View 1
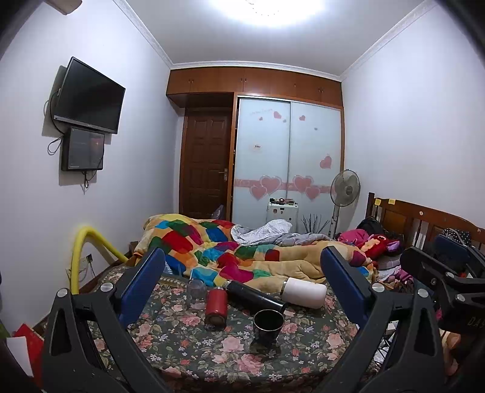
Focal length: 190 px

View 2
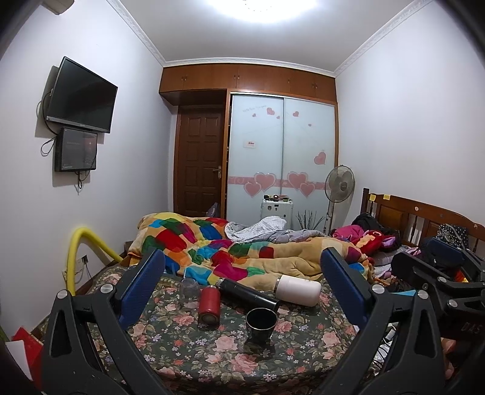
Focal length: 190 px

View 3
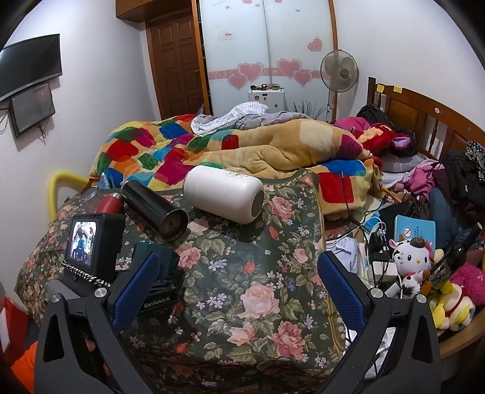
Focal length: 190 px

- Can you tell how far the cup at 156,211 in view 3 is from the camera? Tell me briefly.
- Approximately 0.30 metres.
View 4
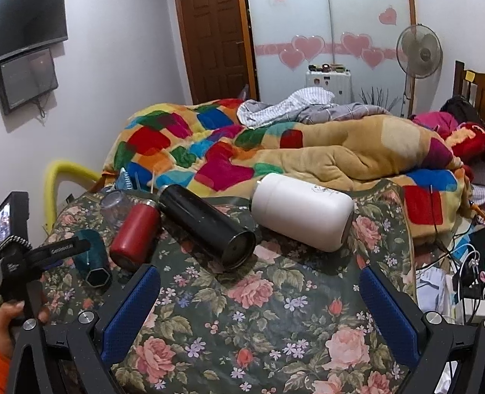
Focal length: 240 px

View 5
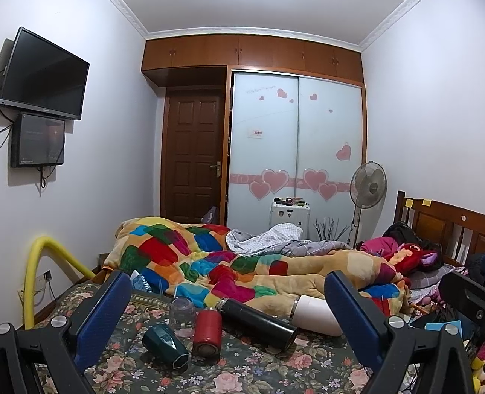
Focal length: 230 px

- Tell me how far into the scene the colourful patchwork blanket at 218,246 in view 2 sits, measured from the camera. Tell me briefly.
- About 1.07 metres from the camera.
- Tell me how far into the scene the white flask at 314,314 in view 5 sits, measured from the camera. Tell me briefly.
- 0.47 metres, roughly.
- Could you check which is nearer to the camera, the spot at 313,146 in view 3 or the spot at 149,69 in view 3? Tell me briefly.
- The spot at 313,146 in view 3.
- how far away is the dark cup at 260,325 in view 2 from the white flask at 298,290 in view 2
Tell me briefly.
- They're about 0.16 metres apart.
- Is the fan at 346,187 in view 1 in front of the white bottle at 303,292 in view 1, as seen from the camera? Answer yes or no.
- no
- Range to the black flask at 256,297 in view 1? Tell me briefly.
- Its depth is about 0.48 metres.
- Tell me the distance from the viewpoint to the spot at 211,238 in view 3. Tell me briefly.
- About 0.32 metres.
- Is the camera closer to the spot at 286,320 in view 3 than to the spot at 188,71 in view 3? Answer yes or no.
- yes
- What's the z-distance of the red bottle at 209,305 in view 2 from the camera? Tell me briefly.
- Depth: 0.43 metres.
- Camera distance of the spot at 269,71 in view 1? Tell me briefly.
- It's roughly 2.19 metres from the lens.
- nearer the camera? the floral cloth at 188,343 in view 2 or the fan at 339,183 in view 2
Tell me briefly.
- The nearer one is the floral cloth.
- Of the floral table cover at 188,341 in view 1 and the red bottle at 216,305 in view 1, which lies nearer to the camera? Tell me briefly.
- The floral table cover is the nearer one.
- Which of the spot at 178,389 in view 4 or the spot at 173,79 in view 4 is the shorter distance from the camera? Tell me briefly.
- The spot at 178,389 in view 4 is closer to the camera.
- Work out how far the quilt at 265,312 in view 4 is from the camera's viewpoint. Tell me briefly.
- Approximately 0.26 metres.
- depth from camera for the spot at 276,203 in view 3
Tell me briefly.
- It's roughly 0.40 metres from the lens.
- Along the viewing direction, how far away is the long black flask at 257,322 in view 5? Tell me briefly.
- Close to 0.46 metres.
